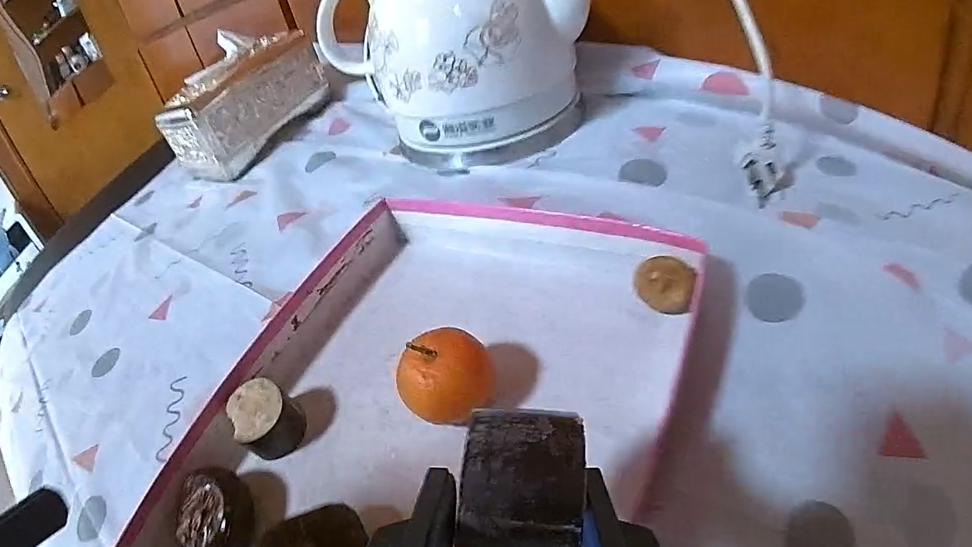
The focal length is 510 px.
> If this photo were converted to a disparity image with closer points shown lighter, which would be darker, the orange at 443,386 or the dark cylindrical chunk at 522,485?
(A) the dark cylindrical chunk
(B) the orange
(B)
> Suppose someone insists the dark cylindrical chunk at 522,485 is not farther from the camera than the orange at 443,386. Are they wrong or right?
(A) right
(B) wrong
(A)
> A horizontal line sweeps down the photo from the top edge. Which of the dark cylindrical chunk at 522,485 or the orange at 443,386 does it touch first?
(A) the orange
(B) the dark cylindrical chunk
(A)
